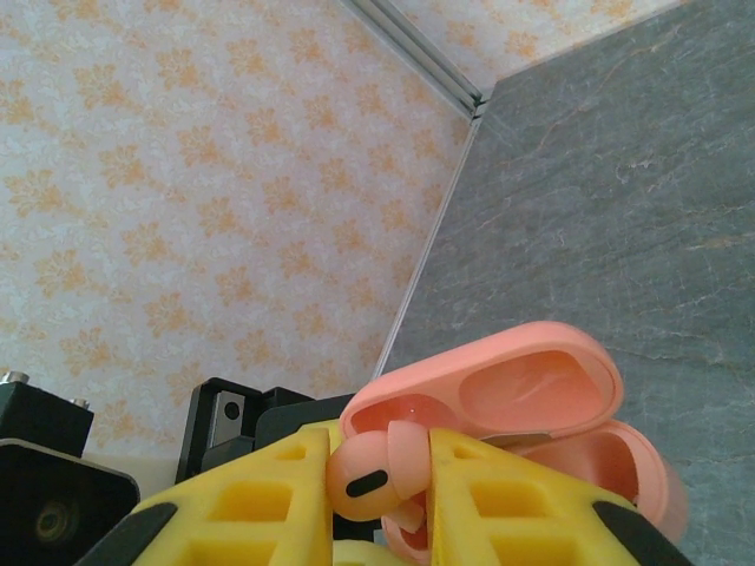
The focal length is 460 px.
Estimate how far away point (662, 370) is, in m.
0.37
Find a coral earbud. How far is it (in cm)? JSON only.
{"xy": [379, 468], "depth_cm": 8.1}
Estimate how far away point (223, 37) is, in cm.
60.8
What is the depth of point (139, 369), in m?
0.57
